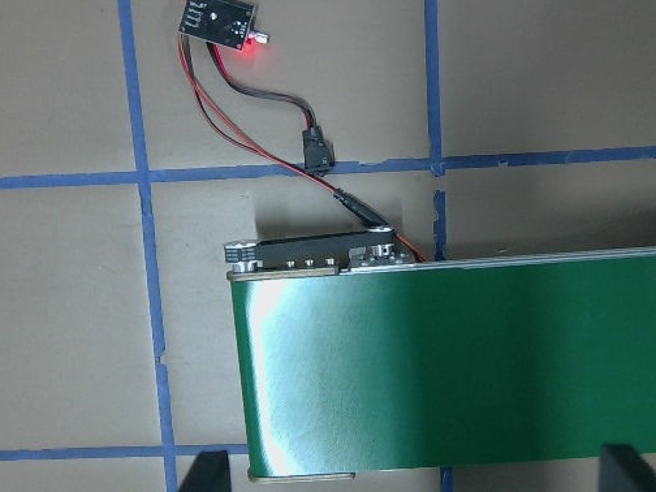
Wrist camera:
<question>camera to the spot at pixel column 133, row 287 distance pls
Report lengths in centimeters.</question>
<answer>51.8 centimeters</answer>
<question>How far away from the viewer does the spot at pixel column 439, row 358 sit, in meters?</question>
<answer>0.432 meters</answer>
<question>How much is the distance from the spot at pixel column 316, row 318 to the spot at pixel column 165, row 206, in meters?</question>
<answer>0.167 meters</answer>
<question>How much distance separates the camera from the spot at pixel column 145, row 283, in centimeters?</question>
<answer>51.7 centimeters</answer>
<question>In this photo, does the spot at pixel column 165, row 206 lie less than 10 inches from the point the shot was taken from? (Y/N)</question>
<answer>N</answer>
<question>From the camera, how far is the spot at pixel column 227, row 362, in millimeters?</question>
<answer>522 millimeters</answer>
